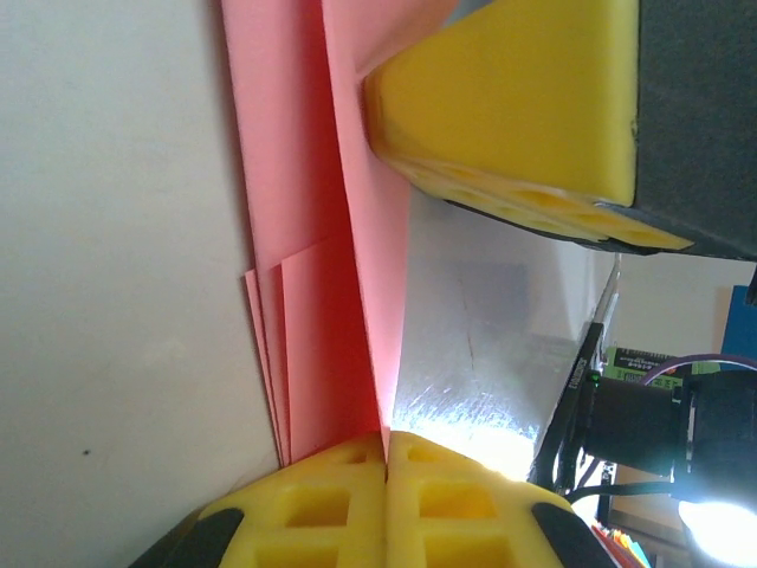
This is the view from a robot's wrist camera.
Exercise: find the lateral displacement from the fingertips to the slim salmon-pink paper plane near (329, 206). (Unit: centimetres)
Left: 1.0 cm.
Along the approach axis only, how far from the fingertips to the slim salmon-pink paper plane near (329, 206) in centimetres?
0.7 cm.
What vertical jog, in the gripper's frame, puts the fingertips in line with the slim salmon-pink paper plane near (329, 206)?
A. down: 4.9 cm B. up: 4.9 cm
B
